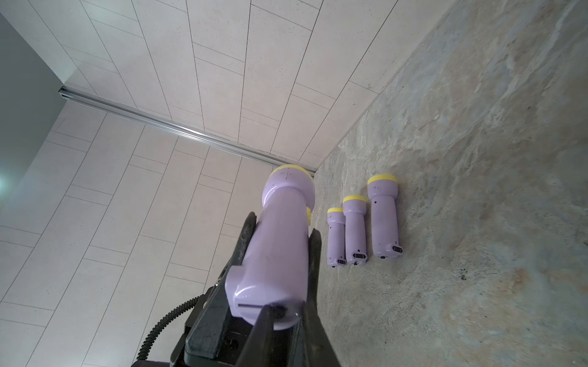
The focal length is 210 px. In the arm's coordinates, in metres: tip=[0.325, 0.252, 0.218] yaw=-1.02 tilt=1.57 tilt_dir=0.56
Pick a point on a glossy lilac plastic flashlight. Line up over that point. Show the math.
Glossy lilac plastic flashlight: at (280, 241)
Going straight down, the gripper lands: right of the image
Offset right in the image: about 0.013 m (measured in the arm's xy plane; from this camera angle, the point appears left of the landing spot)
Offset up in the image: about 0.029 m
Image right, in the arm's axes = (cos(yaw), sin(yaw)) = (cos(-1.02), sin(-1.02)) = (0.523, -0.852)
Image up, in the arm's axes = (-sin(yaw), cos(yaw)) = (0.852, 0.523)
Move = offset right * image right + offset up * image up = 0.013 * (0.523, -0.852) + 0.029 * (0.852, 0.523) = (0.032, 0.004) m
Goal = tip + move = (0.325, 0.252) + (0.032, 0.004) = (0.357, 0.256) m
Distance to move = sqrt(0.032^2 + 0.004^2) = 0.032 m
Already lined up (within 0.02 m)? 0.032 >= 0.02, so no
